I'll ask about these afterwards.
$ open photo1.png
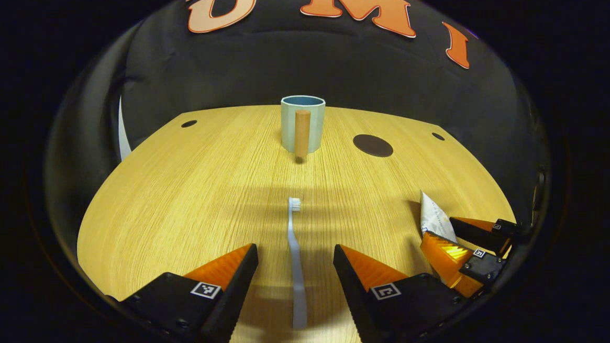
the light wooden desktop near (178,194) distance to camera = 0.199 metres
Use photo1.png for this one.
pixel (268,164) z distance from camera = 0.268 metres
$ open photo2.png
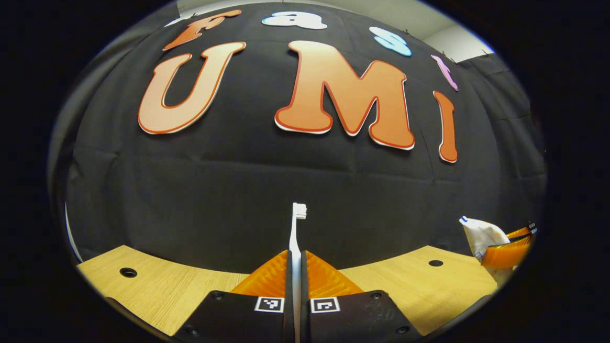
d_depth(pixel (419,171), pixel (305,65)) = 0.074 metres
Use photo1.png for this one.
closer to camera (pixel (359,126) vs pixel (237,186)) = Pixel (237,186)
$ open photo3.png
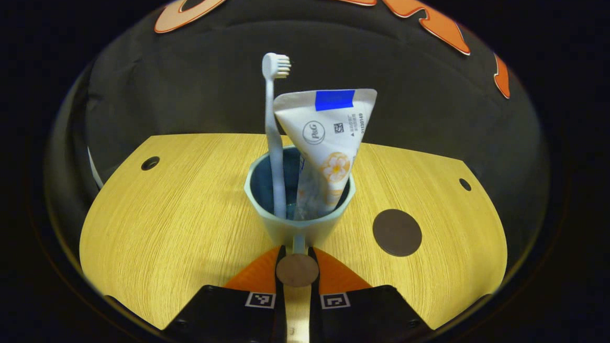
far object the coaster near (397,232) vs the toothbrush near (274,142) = The coaster
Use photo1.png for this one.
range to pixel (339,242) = 0.170 metres
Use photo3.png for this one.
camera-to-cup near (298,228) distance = 0.095 metres
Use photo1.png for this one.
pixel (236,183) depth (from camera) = 0.228 metres
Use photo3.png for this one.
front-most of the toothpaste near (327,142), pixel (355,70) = The toothpaste near (327,142)
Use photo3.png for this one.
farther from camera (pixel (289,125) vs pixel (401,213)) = Pixel (401,213)
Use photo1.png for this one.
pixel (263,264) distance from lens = 0.142 metres
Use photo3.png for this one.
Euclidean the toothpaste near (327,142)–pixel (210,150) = 0.345 metres
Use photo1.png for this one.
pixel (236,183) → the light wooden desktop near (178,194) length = 0.098 metres
